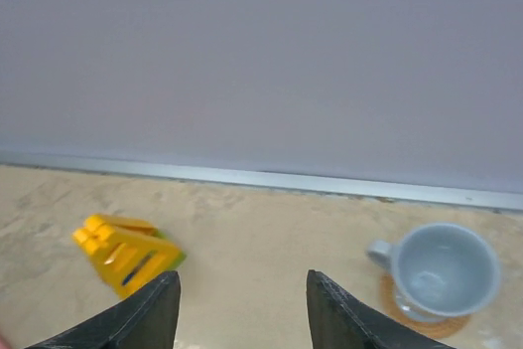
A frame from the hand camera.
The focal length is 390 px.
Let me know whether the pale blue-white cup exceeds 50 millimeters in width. yep
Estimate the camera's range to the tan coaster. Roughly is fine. 417 millimeters
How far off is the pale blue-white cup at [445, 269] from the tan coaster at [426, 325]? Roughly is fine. 66 millimeters
